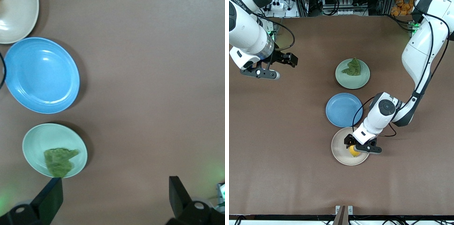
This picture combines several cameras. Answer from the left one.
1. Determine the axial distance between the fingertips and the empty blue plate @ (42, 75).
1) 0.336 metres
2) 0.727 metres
1
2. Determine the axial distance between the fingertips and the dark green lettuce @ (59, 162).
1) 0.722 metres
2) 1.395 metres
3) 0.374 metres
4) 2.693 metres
3
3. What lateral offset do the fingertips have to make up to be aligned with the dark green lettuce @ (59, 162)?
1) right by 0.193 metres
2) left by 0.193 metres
2
